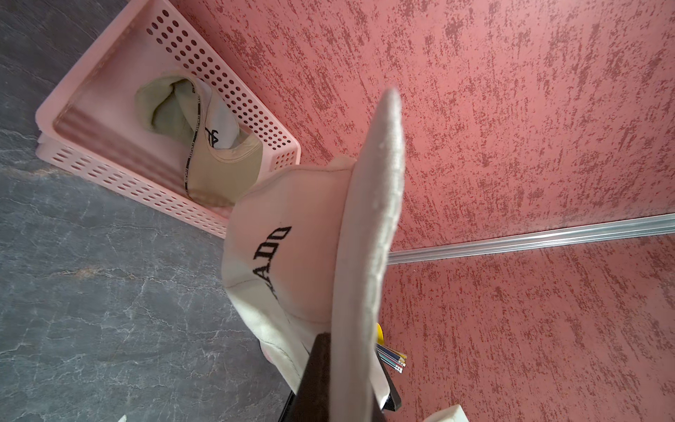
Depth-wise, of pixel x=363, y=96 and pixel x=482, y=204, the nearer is pixel x=363, y=96.
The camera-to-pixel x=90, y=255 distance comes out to 0.282 meters.
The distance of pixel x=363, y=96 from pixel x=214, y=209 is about 0.345 meters.
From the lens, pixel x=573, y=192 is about 0.576 meters away.
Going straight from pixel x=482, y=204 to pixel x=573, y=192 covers 0.192 meters.
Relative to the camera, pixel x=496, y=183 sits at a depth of 0.585 meters.
